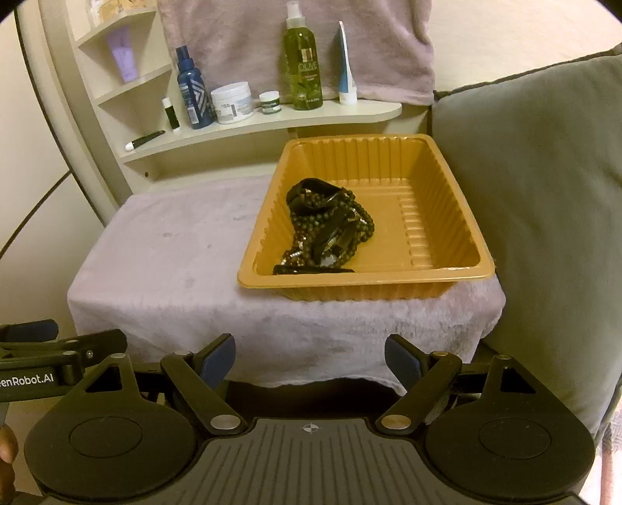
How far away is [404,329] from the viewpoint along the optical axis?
0.890 ft

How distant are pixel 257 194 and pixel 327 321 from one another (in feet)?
0.772

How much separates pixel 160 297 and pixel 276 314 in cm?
14.6

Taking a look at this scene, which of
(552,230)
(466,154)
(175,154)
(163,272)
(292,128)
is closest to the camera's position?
(552,230)

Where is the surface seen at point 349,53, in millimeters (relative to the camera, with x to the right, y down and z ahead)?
(62, -327, 352)

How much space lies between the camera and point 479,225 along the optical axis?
0.288m

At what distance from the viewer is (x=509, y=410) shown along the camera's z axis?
50 millimetres

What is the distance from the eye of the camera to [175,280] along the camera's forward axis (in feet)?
1.057

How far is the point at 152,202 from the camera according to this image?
1.503 ft

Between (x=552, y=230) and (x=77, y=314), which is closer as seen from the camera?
(x=552, y=230)

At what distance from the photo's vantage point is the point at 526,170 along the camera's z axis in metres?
0.207

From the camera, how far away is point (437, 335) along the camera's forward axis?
270mm

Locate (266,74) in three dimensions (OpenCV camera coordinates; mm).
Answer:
(-69, -310, 389)

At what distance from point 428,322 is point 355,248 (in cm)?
10.8

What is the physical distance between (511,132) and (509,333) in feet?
0.705

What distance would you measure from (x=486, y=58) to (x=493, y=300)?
0.440m

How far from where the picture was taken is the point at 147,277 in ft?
1.090

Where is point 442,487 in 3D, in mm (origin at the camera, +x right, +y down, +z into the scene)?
(22, 37, 34)

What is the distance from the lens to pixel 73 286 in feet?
1.139

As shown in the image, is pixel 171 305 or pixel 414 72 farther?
pixel 414 72

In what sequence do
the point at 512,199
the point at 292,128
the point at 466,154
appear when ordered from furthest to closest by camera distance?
the point at 292,128, the point at 466,154, the point at 512,199

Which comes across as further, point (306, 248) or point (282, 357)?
point (282, 357)

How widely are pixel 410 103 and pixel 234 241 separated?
0.347m
